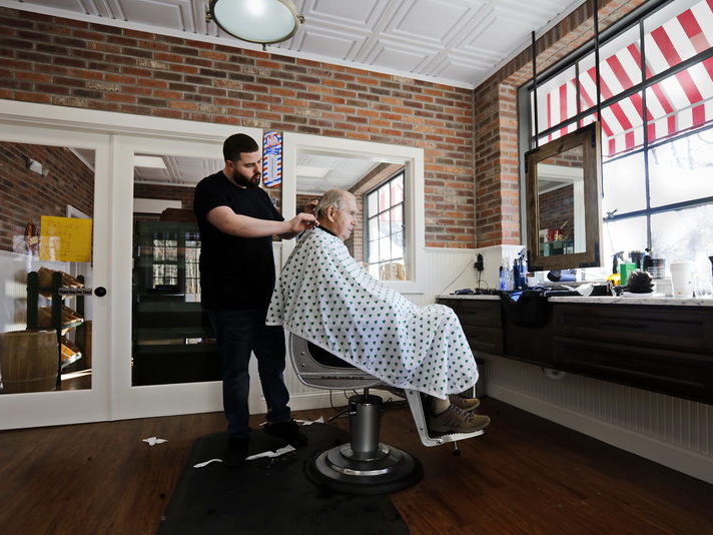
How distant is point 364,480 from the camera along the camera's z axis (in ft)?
6.23

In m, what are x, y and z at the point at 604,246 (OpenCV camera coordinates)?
(1.61, -0.13, 2.88)

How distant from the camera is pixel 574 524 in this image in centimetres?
159

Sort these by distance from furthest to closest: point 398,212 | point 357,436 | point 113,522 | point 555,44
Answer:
point 398,212, point 555,44, point 357,436, point 113,522

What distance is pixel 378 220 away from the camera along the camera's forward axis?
7.70 metres

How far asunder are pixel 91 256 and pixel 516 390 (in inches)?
123

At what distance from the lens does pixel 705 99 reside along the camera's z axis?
2.40 meters

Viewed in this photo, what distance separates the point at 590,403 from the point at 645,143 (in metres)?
1.59

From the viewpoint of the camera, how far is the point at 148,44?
3073 millimetres

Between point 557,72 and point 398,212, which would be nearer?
point 557,72

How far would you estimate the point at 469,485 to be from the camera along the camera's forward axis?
6.32 feet

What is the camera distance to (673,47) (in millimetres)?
2581

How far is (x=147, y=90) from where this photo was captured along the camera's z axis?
3067 mm

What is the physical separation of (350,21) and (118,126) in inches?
67.5

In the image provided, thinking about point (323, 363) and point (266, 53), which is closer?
point (323, 363)

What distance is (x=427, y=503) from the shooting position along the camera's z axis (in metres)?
1.77

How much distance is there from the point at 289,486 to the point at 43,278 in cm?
222

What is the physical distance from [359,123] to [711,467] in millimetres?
3006

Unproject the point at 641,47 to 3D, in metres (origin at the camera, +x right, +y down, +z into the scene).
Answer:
(1.77, -1.36, 2.75)

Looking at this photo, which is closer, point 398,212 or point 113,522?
point 113,522

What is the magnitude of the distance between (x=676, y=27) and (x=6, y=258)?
432cm

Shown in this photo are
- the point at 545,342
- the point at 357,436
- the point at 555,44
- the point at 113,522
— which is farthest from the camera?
the point at 555,44

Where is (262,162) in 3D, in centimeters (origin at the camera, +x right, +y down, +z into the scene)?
(-68, -76, 327)
